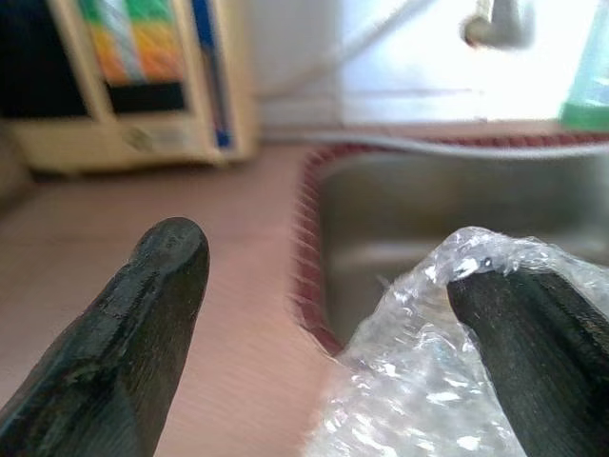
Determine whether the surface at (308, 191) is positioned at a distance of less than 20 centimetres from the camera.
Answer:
no
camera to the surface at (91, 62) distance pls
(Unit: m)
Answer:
About 0.312 metres from the camera.
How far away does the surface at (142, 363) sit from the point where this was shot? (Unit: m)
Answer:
Estimated at 0.063 metres.
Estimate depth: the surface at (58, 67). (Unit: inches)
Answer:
12.3 inches.
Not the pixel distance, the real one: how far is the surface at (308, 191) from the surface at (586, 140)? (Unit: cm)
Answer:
I get 33.7 centimetres.
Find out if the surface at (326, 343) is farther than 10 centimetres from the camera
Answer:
yes
